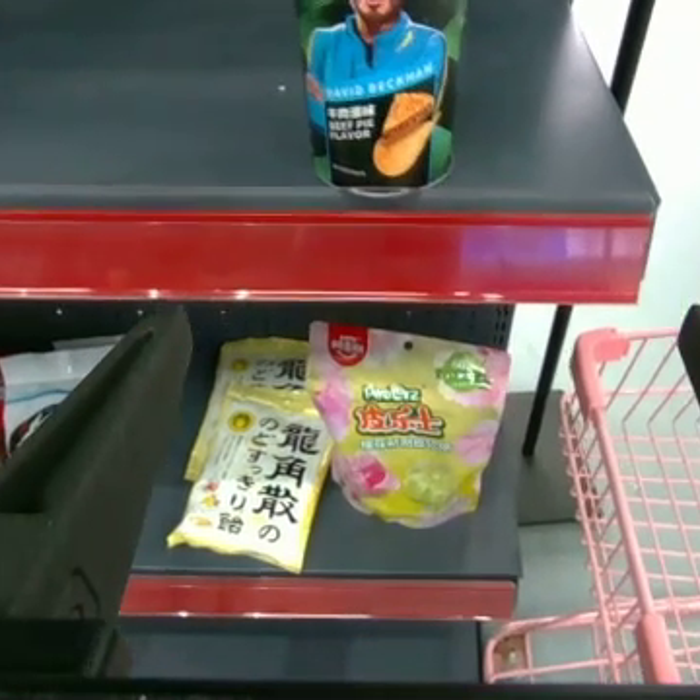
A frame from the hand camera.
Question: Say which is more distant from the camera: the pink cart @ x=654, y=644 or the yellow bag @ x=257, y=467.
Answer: yellow bag

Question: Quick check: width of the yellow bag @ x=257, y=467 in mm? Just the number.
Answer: 118

